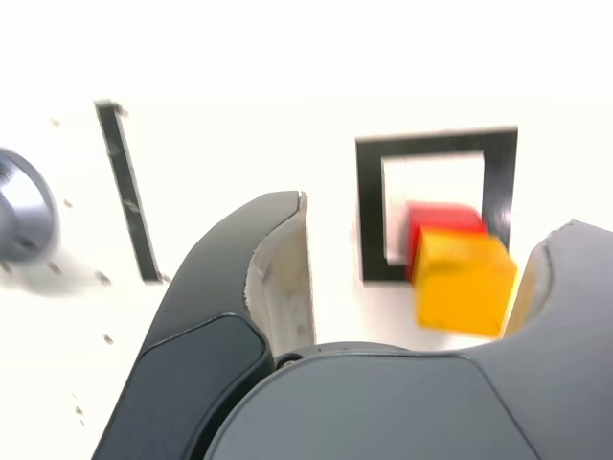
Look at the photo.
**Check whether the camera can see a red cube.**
yep

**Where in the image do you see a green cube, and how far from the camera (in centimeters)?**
There isn't a green cube in this view.

